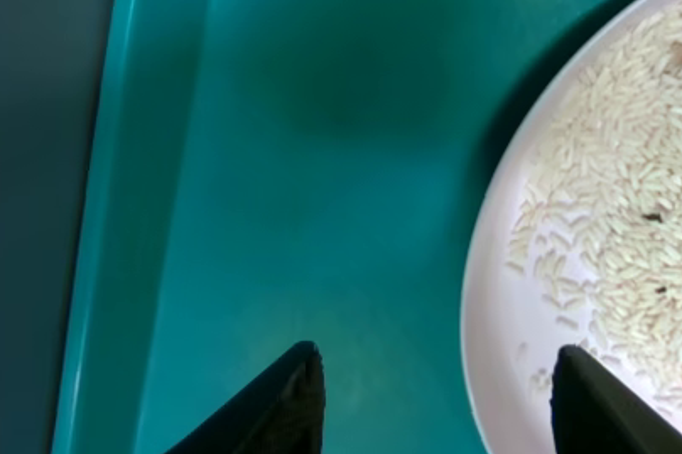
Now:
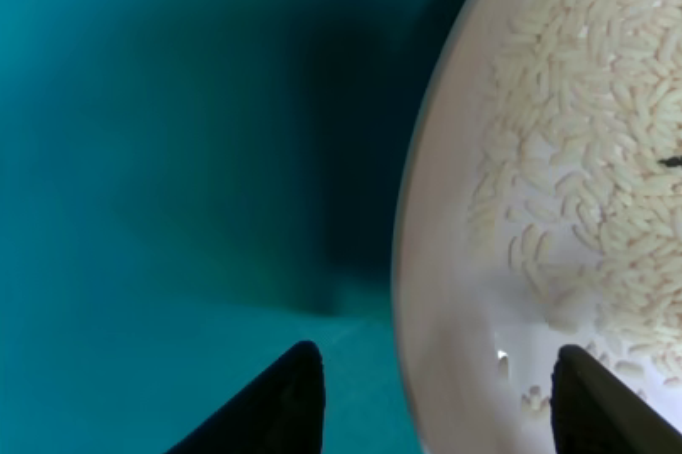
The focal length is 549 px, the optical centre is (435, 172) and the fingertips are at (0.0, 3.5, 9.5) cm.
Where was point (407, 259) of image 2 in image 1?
[467, 264]
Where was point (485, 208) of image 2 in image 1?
[522, 235]
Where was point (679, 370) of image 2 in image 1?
[646, 365]
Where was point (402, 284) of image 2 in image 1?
[466, 281]
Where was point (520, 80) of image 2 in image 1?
[554, 152]
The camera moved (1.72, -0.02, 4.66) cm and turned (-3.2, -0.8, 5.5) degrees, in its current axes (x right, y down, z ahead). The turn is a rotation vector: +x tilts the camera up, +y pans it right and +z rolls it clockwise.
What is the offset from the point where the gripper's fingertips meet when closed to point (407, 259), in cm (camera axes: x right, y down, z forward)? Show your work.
In image 1: (467, 264)
Lens distortion: small
With the camera's turn undone = (467, 264) rotated by (3.2, 0.8, -5.5) degrees = (482, 229)
Disparity in x = 482 − 407 = 75 px
Pixels from centre = 482 − 435 = 47 px
Depth = (focal length × move right − pixels from centre × move ahead) / disparity = (549 × 1.72 − 47 × 4.66) / 75 = (944.28 − 219.02) / 75 = 725.26 / 75 = 9.7 cm
Right of the camera = (x − centre x) × depth / focal length = (407 − 435) × 9.7 / 549 = -0.5 cm
Down from the camera = (y − centre y) × depth / focal length = (259 − 172) × 9.7 / 549 = 1.5 cm
From the fingertips = (right, down, depth) − fingertips = (-0.5, 1.5, 9.7) − (0.0, 3.5, 9.5) = (-0.5, -2.0, 0.2) cm
Between the fingers? maybe
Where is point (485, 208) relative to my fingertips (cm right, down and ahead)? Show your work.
In image 1: (522, 235)
Lens distortion: small
With the camera's turn undone = (522, 235) rotated by (3.2, 0.8, -5.5) degrees = (534, 195)
Disparity in x = 534 − 485 = 49 px
Pixels from centre = 534 − 435 = 99 px
Depth = (focal length × move right − pixels from centre × move ahead) / disparity = (549 × 1.72 − 99 × 4.66) / 49 = (944.28 − 461.34) / 49 = 482.94 / 49 = 9.9 cm
Right of the camera = (x − centre x) × depth / focal length = (485 − 435) × 9.9 / 549 = 0.9 cm
Down from the camera = (y − centre y) × depth / focal length = (208 − 172) × 9.9 / 549 = 0.6 cm
From the fingertips = (right, down, depth) − fingertips = (0.9, 0.6, 9.9) − (0.0, 3.5, 9.5) = (0.9, -2.9, 0.4) cm
Between the fingers? no
